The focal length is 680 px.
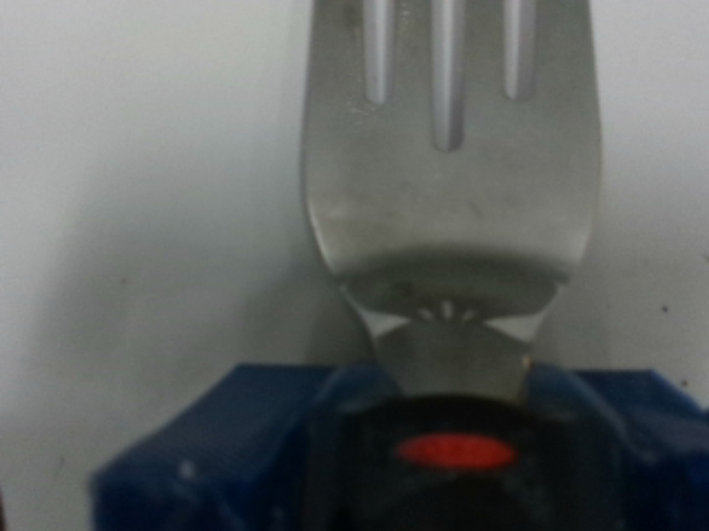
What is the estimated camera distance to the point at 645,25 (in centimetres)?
10.9

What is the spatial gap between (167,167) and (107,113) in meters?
0.014

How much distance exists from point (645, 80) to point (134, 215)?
0.273ft

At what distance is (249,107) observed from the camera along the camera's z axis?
0.364ft

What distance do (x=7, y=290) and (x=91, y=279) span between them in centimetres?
1.2

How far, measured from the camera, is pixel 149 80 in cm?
11.3

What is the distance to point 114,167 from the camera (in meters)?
0.109

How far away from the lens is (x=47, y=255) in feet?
0.344

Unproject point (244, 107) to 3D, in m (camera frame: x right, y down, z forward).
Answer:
(-0.020, -0.026, 0.111)

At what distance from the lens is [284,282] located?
0.103 meters

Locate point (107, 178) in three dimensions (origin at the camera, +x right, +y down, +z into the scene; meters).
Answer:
(-0.041, -0.014, 0.109)

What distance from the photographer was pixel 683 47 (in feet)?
0.358

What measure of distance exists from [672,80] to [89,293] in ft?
0.316

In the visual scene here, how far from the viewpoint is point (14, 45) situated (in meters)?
0.115

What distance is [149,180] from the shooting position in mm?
109

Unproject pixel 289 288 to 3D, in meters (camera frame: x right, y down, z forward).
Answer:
(-0.012, 0.004, 0.102)

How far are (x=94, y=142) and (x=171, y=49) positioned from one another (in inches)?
0.79
